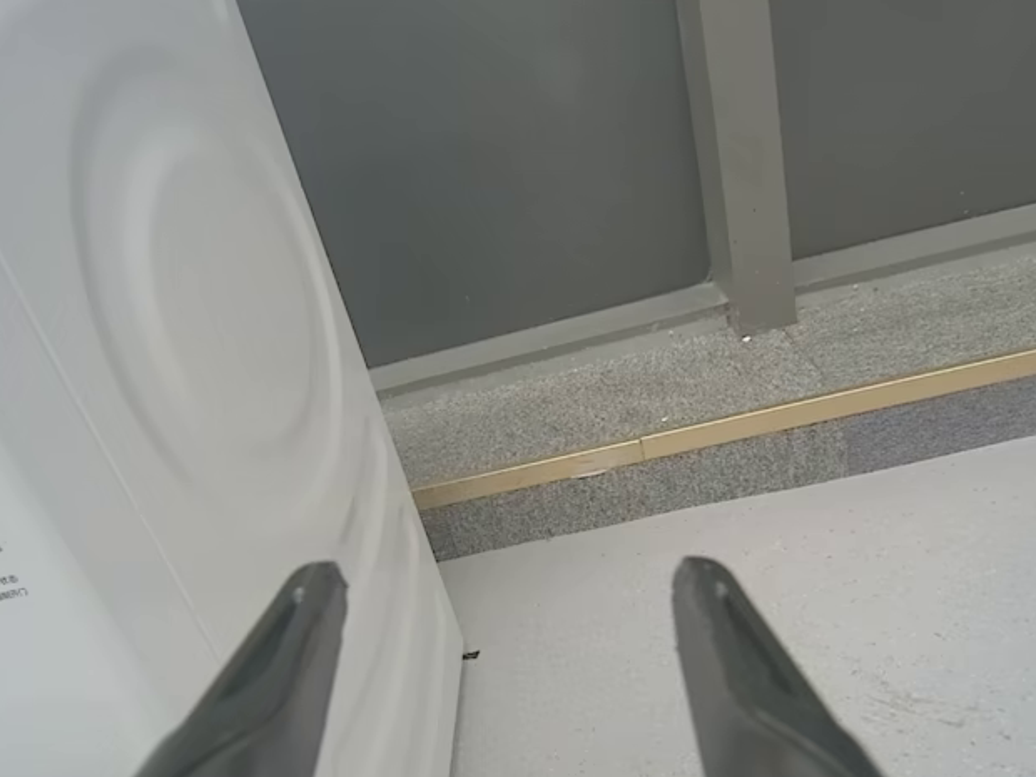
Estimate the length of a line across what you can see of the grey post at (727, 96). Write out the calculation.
Real size ≈ 9.9 cm
Edge pixels: (691, 101), (775, 91)
Size in pixels = √((775 − 691)² + (101 − 91)²) = 85 px
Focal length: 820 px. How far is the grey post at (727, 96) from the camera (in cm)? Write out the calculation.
Depth = focal length × real size / size in pixels = 820 × 9.9 / 85 = 95.5 cm
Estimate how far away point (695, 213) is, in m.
1.128
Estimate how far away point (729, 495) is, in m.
1.030
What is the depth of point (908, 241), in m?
1.156
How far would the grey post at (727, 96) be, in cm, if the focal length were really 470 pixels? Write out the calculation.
Depth = focal length × real size / size in pixels = 470 × 9.9 / 85 = 54.7 cm
